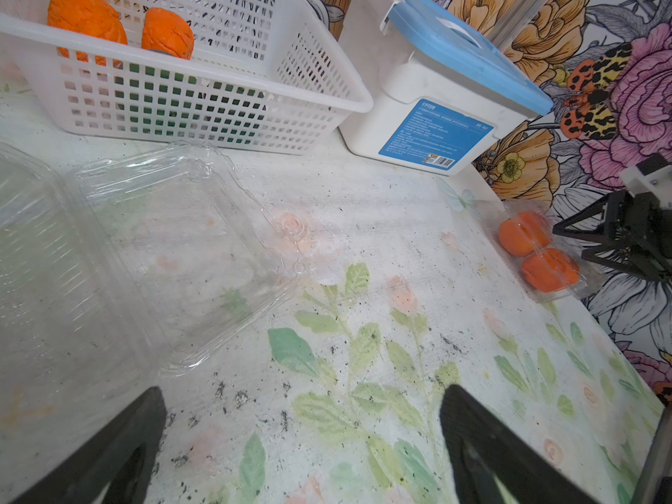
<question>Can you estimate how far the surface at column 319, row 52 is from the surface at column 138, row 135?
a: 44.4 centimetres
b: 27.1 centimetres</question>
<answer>b: 27.1 centimetres</answer>
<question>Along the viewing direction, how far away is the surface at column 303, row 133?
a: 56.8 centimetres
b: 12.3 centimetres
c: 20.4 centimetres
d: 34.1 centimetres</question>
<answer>d: 34.1 centimetres</answer>
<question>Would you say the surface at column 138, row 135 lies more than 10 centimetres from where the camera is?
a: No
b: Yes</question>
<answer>b: Yes</answer>
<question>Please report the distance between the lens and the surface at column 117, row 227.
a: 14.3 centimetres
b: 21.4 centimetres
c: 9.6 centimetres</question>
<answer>b: 21.4 centimetres</answer>
